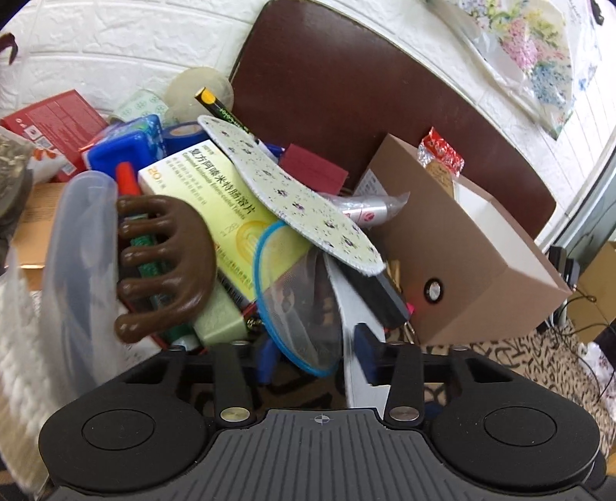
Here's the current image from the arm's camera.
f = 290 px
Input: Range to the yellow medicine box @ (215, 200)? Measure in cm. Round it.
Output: 18
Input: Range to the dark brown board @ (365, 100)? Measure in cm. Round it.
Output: 33
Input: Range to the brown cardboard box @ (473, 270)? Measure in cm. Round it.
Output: 22
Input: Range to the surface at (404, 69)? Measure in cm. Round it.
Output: 31
